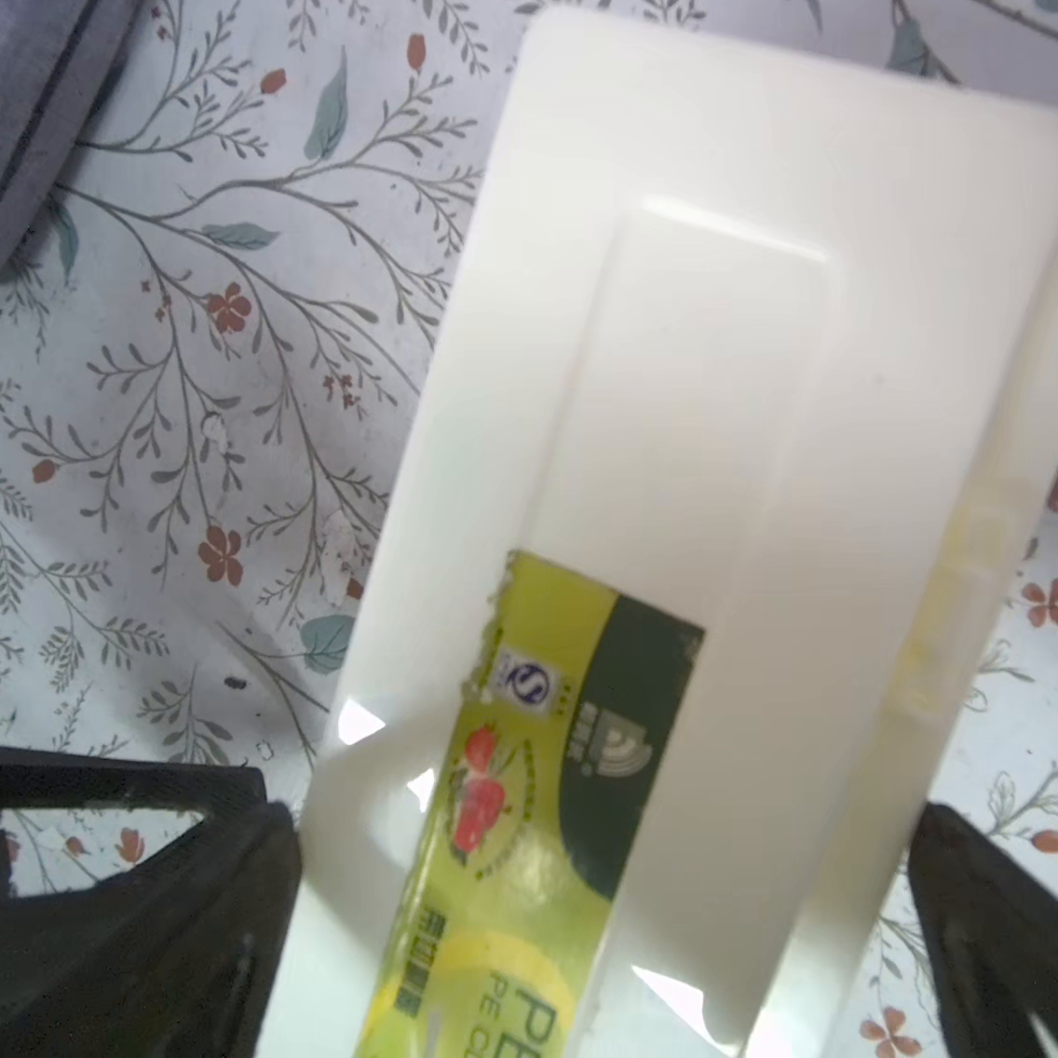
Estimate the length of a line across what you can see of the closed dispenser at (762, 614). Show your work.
Physical size ≈ 8.7 cm
Opposite edges: (389, 507), (972, 675)
Size in the image = √((972 - 389)² + (675 - 507)²) = 607 px
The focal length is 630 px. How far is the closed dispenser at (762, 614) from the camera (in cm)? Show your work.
Distance from the camera = focal length × physical size / size in the image = 630 × 8.7 / 607 = 9.0 cm
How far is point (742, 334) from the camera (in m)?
0.086
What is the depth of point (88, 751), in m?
0.225
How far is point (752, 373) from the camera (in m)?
0.085
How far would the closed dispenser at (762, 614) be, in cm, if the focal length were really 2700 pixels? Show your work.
Distance from the camera = focal length × physical size / size in the image = 2700 × 8.7 / 607 = 38.7 cm
